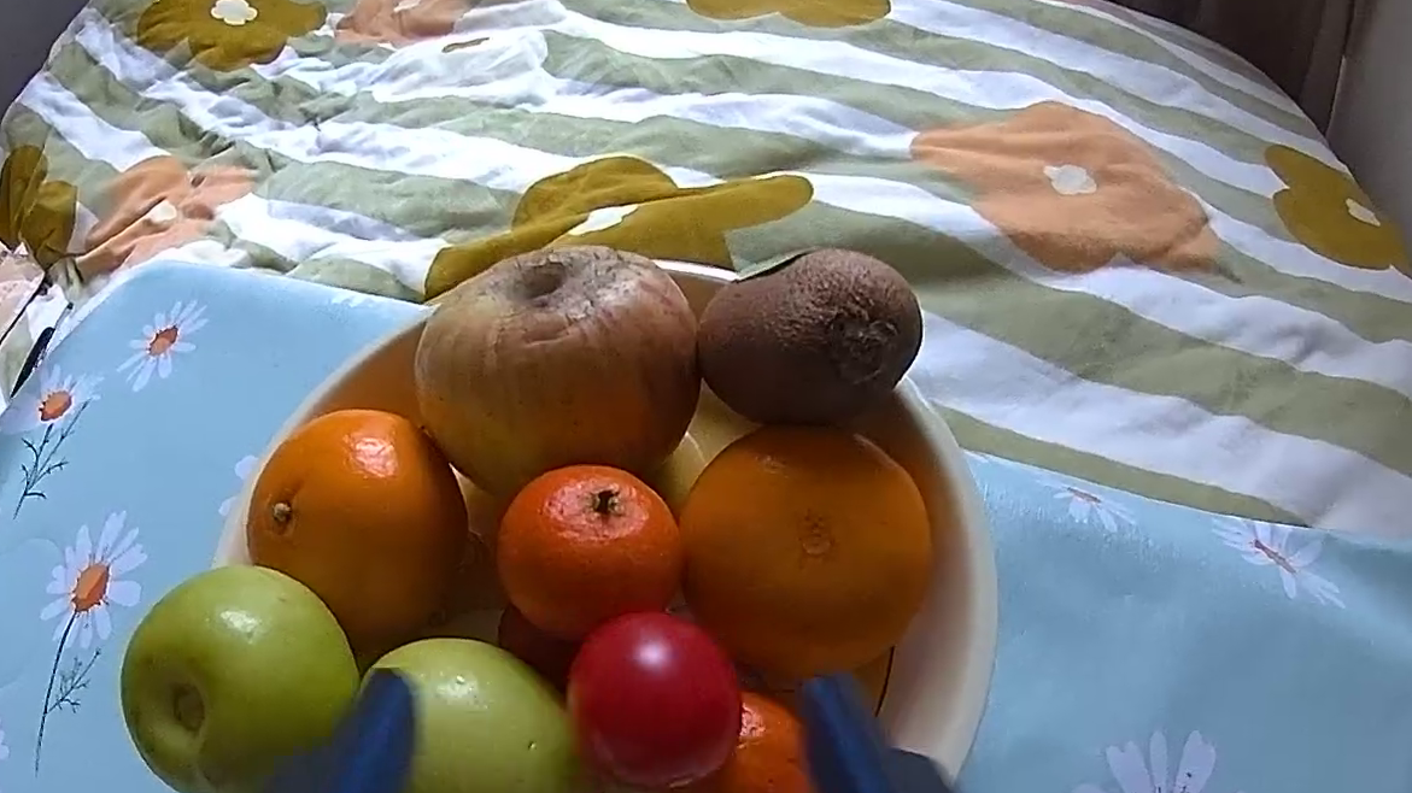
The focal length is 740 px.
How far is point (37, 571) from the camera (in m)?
0.25
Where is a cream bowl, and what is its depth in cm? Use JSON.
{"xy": [968, 629], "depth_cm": 14.2}
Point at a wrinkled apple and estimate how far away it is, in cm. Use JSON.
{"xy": [554, 376], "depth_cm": 15.8}
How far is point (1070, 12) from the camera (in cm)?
63.9
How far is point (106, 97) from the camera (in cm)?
79.2
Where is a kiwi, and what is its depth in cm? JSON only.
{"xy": [806, 340], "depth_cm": 14.4}
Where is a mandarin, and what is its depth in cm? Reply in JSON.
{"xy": [590, 551], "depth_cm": 14.3}
